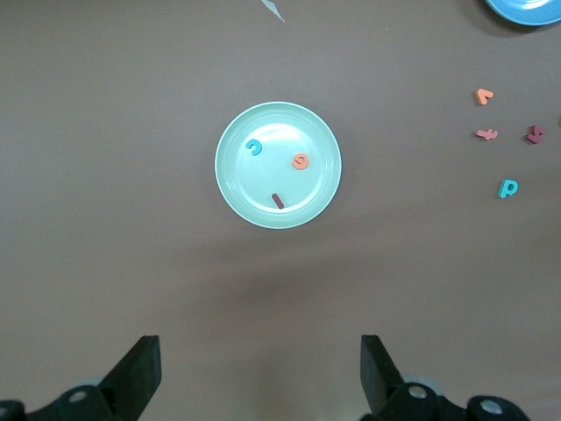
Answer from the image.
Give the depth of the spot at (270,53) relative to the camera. 52.7cm
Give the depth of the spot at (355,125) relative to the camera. 54.8cm
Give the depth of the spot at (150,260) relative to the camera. 57.3cm
